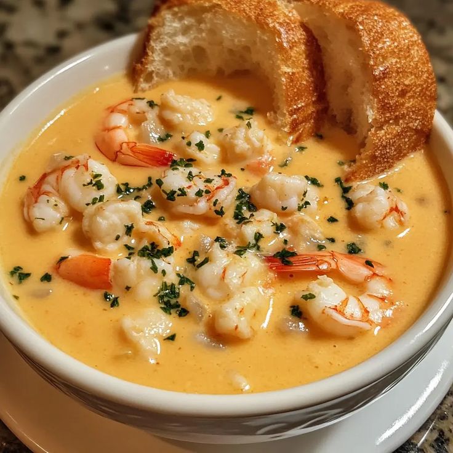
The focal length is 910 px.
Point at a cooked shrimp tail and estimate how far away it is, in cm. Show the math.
Location: (330, 264)
Endpoints: (266, 261), (384, 269)
Span in the image = sqrt((384 - 266)^2 + (269 - 261)^2) = 118 px
Physical span: about 4.1 cm
Distance from the camera = focal length * physical span / span in the image = 910 * 4.1 / 118 = 31.6 cm
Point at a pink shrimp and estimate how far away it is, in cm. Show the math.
Location: (122, 143)
Endpoints: (107, 109), (152, 166)
Span in the image = sqrt((152 - 107)^2 + (166 - 109)^2) = 73 px
Physical span: about 2.9 cm
Distance from the camera = focal length * physical span / span in the image = 910 * 2.9 / 73 = 36.2 cm
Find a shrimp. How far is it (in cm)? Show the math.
Location: (335, 298)
Endpoints: (266, 257), (389, 314)
Span in the image = sqrt((389 - 266)^2 + (314 - 257)^2) = 136 px
Physical span: about 4.5 cm
Distance from the camera = focal length * physical span / span in the image = 910 * 4.5 / 136 = 30.1 cm
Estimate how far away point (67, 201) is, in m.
0.329
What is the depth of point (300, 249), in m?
0.320
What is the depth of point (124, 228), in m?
0.317
